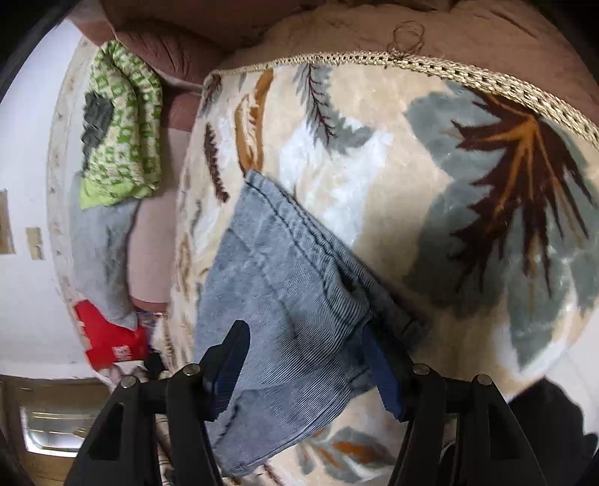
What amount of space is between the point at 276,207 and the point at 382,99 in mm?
119

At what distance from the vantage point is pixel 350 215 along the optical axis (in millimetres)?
137

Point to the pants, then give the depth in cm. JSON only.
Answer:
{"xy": [284, 298], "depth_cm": 17.8}

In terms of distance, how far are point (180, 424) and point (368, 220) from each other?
0.130 m

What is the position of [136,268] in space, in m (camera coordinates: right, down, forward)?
(-0.575, 0.019, 0.647)

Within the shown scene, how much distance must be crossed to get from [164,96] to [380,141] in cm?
62.2

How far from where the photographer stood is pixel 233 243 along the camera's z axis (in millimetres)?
233

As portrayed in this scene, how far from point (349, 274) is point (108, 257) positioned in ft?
2.582

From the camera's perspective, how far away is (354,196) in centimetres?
13.5

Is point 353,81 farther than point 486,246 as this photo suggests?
Yes

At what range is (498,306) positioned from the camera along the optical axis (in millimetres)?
77

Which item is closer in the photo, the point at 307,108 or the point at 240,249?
the point at 307,108

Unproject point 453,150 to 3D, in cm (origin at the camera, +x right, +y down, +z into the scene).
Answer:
(7.5, -5.6, 8.7)

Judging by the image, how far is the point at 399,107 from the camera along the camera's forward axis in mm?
105

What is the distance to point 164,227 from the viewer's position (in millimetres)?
610

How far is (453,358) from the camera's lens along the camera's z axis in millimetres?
92

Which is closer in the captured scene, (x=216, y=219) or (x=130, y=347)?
(x=216, y=219)

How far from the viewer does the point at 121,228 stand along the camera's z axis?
53.7 cm
